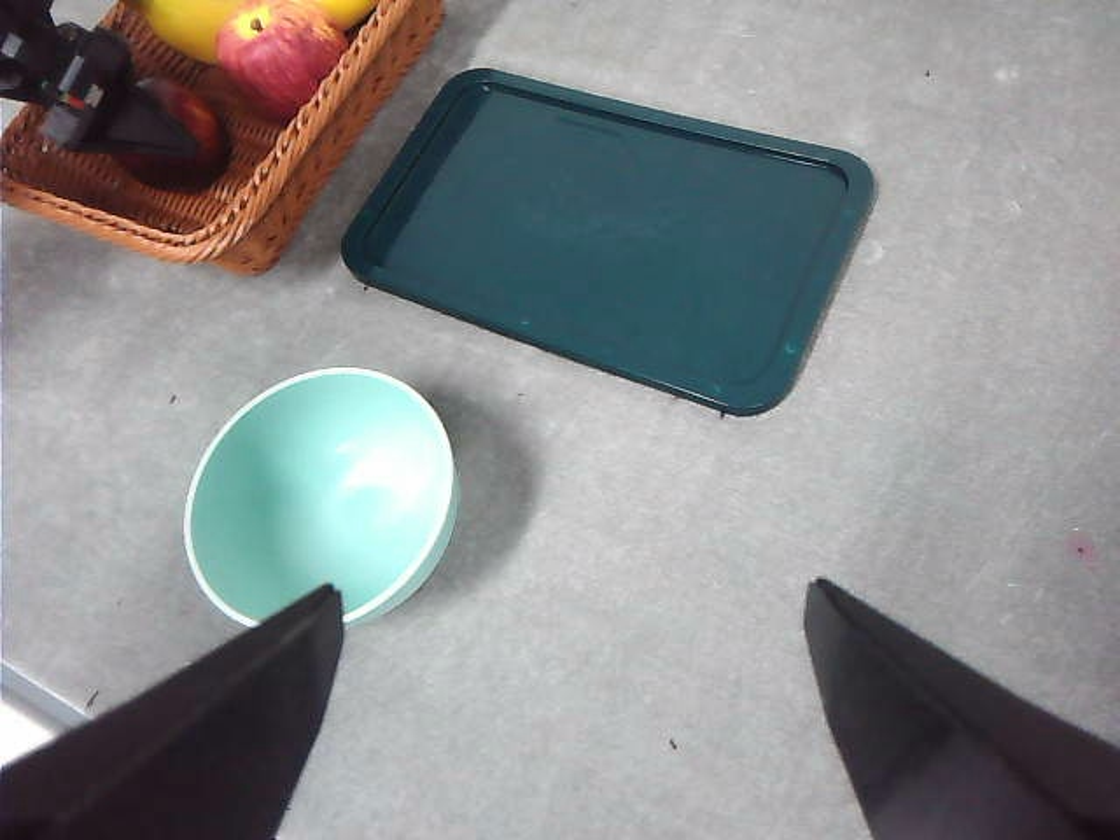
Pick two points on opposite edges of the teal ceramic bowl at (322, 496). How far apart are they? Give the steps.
Real size: about 12.0 cm
Edges: (185, 498), (460, 494)
Size in the image = sqrt((460 - 185)^2 + (498 - 494)^2) = 275 px
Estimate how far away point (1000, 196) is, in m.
0.408
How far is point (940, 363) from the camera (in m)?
0.376
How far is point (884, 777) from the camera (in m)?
0.098
